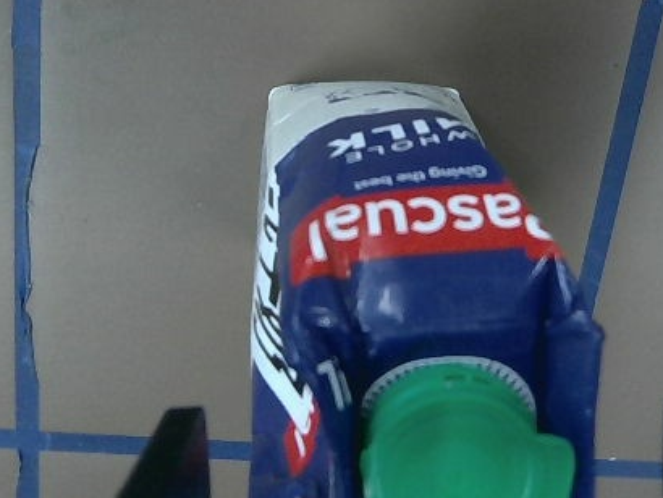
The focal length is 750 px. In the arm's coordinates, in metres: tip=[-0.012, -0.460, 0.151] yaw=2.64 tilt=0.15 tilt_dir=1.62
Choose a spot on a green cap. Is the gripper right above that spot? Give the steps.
Green cap: pixel (468, 471)
Where the gripper would land: (375, 199)
Error right in the picture ≈ 0.000 m
Error up in the picture ≈ 0.014 m (measured parallel to the ground, though from here the point appears below the landing spot)
Picture right, in the arm's axes = (cos(yaw), sin(yaw)) = (cos(2.64), sin(2.64)) = (-0.877, 0.481)
Picture up, in the arm's axes = (-sin(yaw), cos(yaw)) = (-0.481, -0.877)
Move = error right · picture right + error up · picture up = 0.000 · (-0.877, 0.481) + 0.014 · (-0.481, -0.877) = (-0.007, -0.012) m
Goal = tip + move = (-0.012, -0.460) + (-0.007, -0.012) = (-0.019, -0.472) m
Distance to move = √((-0.007)² + (-0.012)²) = 0.014 m
Lined up (within 0.02 m)? 0.014 < 0.02, so yes
